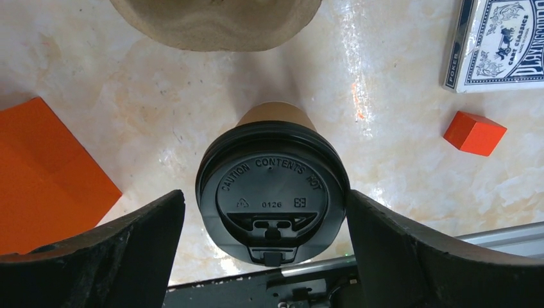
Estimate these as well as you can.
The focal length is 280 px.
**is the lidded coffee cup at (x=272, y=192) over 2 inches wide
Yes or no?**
yes

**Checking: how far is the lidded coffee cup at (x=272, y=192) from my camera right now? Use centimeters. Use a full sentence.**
Along the camera's viewing axis, the lidded coffee cup at (x=272, y=192) is 14.0 centimeters out.

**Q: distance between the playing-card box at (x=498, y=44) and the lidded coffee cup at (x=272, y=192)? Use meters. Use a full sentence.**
The distance of the playing-card box at (x=498, y=44) from the lidded coffee cup at (x=272, y=192) is about 0.182 meters.

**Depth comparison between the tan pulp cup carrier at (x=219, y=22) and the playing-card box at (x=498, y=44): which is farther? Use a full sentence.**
Of the tan pulp cup carrier at (x=219, y=22) and the playing-card box at (x=498, y=44), the more remote from the camera is the playing-card box.

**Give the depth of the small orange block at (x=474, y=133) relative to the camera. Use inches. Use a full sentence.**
The distance between the lens and the small orange block at (x=474, y=133) is 8.1 inches.

